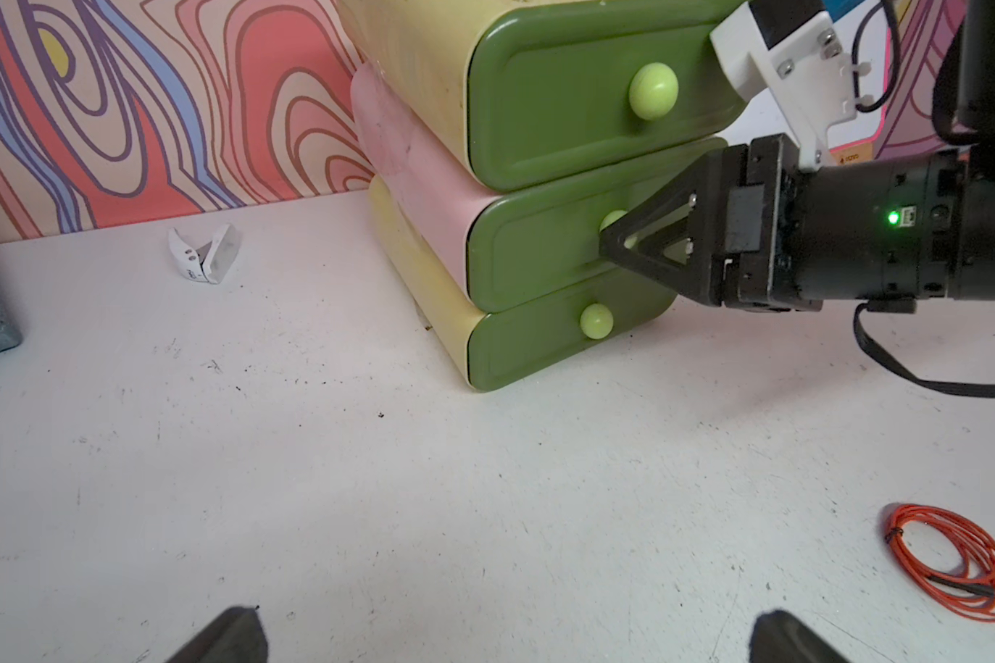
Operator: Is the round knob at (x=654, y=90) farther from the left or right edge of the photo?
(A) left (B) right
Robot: A
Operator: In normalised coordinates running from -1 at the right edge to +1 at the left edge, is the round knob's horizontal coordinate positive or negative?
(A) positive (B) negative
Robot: B
